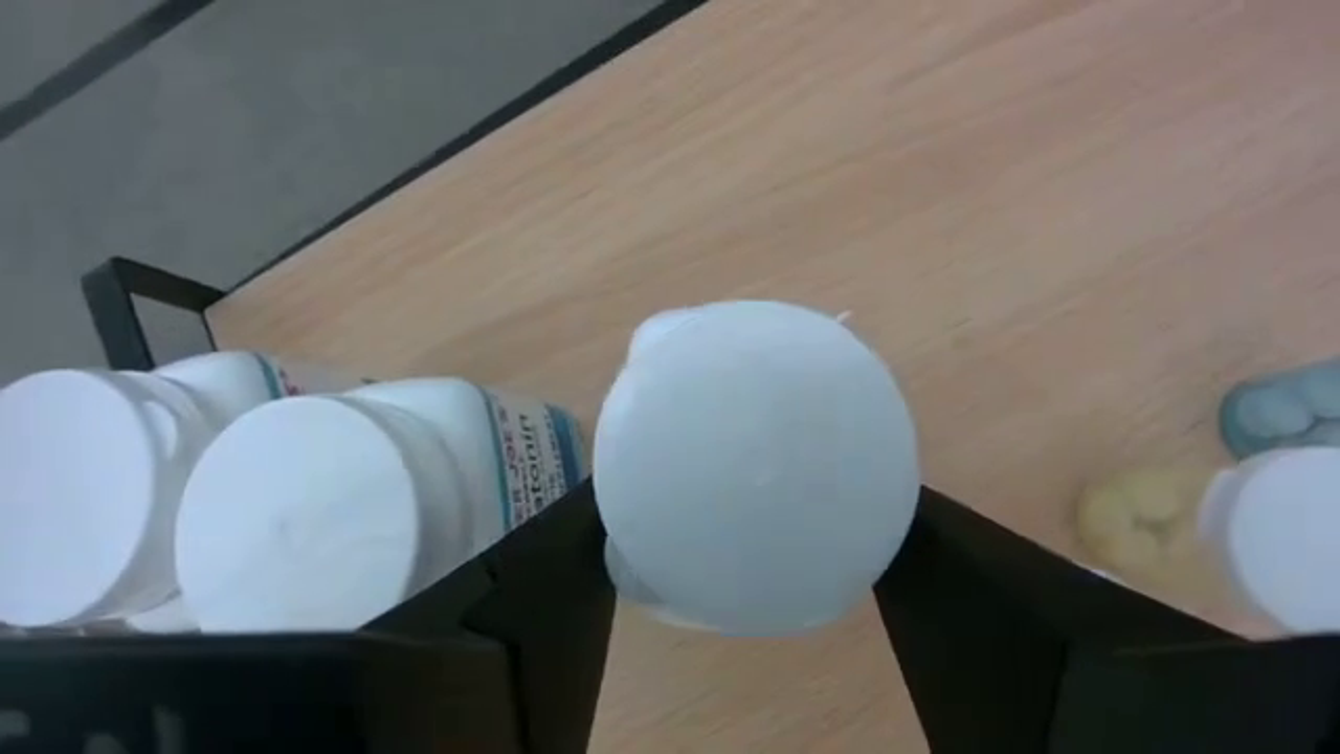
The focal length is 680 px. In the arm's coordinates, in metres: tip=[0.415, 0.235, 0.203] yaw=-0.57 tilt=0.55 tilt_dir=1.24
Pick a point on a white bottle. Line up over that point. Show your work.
White bottle: at (754, 461)
Going straight down, the gripper lands at: (739, 502)
Gap right in the picture ≈ 0.004 m
Gap up in the picture ≈ 0.004 m
Picture right, in the arm's axes = (cos(yaw), sin(yaw)) = (cos(-0.57), sin(-0.57)) = (0.842, -0.540)
Picture up, in the arm's axes = (-sin(yaw), cos(yaw)) = (0.540, 0.842)
Move = gap right * picture right + gap up * picture up = 0.004 * (0.842, -0.540) + 0.004 * (0.540, 0.842) = (0.006, 0.001) m
Target = tip + move = (0.415, 0.235) + (0.006, 0.001) = (0.421, 0.236) m
Distance to move = sqrt(0.006^2 + 0.001^2) = 0.006 m
Lined up to begin with (within 0.02 m)? 0.006 < 0.02, so yes
